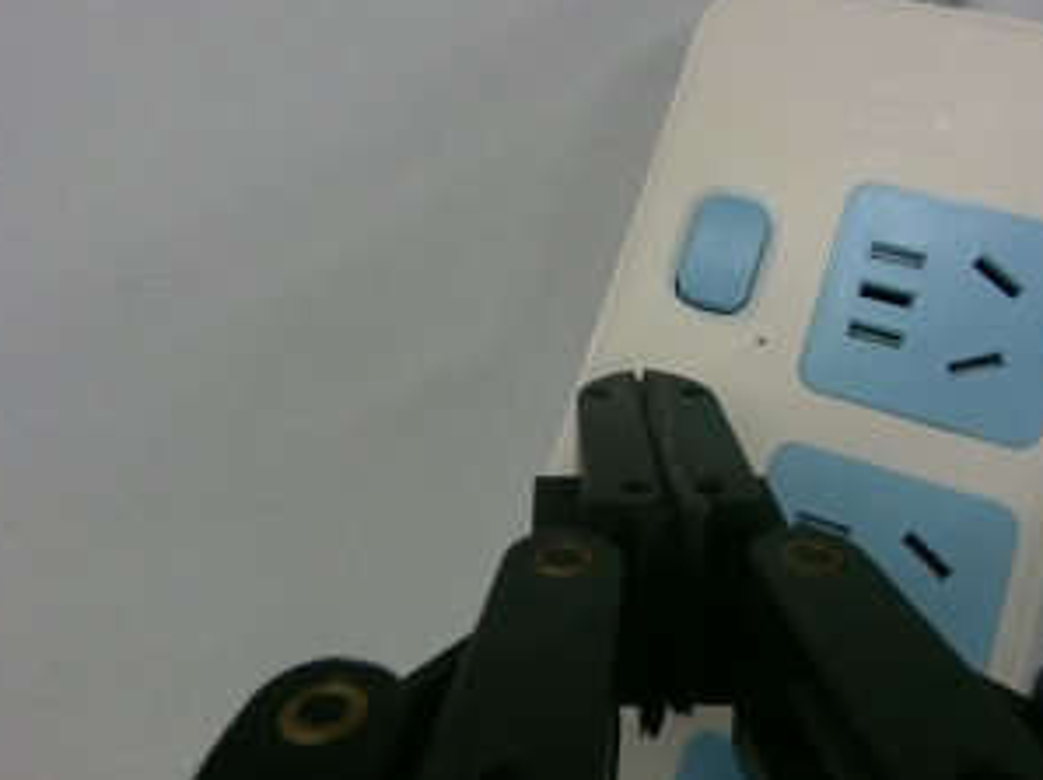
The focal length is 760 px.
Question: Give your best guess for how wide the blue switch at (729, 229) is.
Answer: ~1.2 cm

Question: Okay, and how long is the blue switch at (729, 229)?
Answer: ~1.9 cm

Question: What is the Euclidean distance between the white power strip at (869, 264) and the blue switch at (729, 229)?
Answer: ~2.1 cm

